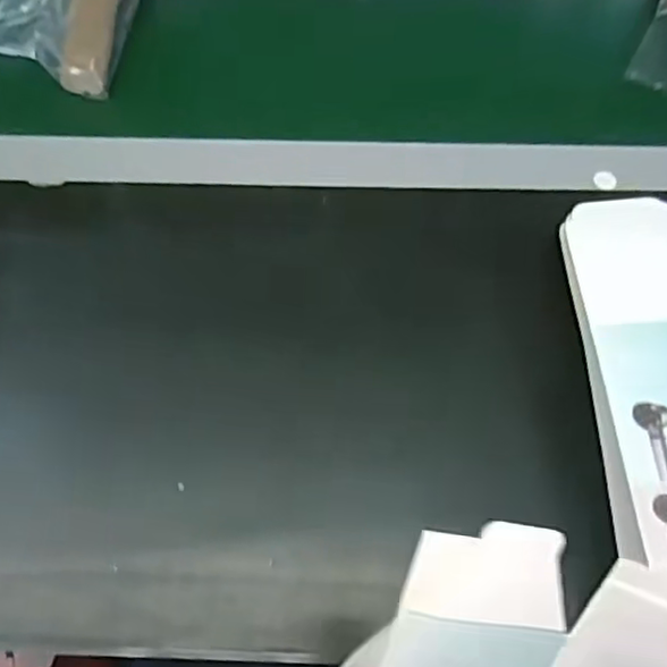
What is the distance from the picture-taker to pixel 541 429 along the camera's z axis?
1.449ft

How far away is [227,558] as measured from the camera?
37.2cm

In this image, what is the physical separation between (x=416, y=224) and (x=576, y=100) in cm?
18.5

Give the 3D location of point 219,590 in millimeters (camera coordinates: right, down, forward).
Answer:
(-64, 143, 363)

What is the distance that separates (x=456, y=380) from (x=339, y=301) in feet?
0.307

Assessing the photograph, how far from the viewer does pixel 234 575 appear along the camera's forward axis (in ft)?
1.209

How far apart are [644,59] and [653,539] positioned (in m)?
0.372

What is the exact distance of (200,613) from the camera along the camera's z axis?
356 mm

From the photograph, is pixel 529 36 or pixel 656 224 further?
pixel 529 36

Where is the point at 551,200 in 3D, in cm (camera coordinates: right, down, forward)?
(13.2, -7.9, 47.2)

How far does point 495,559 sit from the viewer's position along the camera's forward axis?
21.6 cm

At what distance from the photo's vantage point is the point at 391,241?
0.483 metres

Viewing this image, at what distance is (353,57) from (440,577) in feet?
1.608

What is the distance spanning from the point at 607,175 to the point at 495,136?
0.354ft

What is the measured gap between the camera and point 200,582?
0.363 metres

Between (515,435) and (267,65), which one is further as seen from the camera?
(267,65)

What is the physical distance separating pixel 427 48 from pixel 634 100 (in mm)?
158

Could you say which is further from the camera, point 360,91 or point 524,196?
point 360,91

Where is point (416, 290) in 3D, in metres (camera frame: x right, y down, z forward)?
(0.051, -0.024, 0.481)

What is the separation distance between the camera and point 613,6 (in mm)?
591

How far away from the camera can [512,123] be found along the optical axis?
1.932ft
